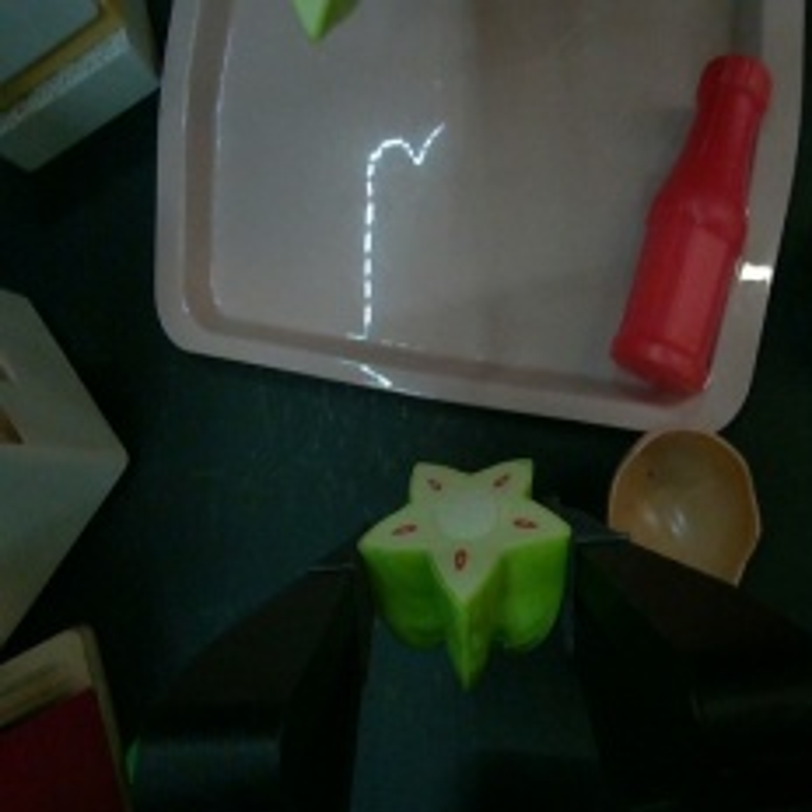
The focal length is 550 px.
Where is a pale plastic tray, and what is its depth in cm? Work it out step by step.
Pixel: (446, 201)
Endpoints: (159, 215), (782, 215)
Apparent size = 782 - 159 = 623 px
Real size ≈ 21.6 cm
Distance from the camera = focal length · real size / apparent size = 550 · 21.6 / 623 = 19.1 cm
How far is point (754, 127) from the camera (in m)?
0.17
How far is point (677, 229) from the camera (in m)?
0.16
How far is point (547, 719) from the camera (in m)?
0.20
